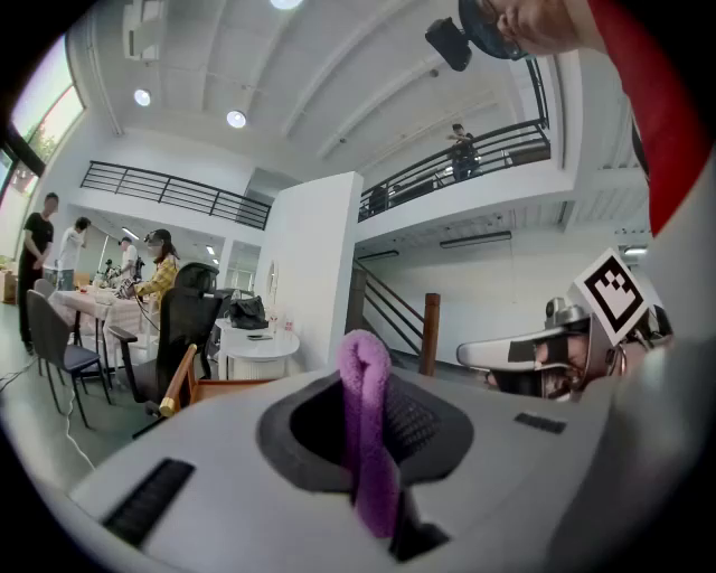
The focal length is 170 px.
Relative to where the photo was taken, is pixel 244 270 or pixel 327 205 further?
pixel 244 270

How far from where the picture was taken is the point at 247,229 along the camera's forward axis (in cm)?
385.1

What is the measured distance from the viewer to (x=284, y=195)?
3.177 meters

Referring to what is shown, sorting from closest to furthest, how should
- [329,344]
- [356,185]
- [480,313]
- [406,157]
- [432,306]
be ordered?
[329,344] < [356,185] < [432,306] < [480,313] < [406,157]

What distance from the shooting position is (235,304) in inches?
42.71

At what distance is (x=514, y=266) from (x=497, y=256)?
1.197 feet

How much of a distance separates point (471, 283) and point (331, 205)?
2.944 m

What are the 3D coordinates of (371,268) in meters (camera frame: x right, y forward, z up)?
(0.327, 4.679, 0.529)

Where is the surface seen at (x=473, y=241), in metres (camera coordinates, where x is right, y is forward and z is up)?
(1.918, 2.495, 0.776)

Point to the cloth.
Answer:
(366, 425)

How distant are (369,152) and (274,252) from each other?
15.314 ft

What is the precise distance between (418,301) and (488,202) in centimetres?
240.2

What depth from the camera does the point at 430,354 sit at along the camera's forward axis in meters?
1.941

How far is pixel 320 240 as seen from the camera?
1314 mm

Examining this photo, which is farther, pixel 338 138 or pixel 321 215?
pixel 338 138

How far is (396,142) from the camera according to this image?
4.070 metres

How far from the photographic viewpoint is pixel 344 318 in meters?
1.034

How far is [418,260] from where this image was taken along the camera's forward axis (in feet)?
12.446
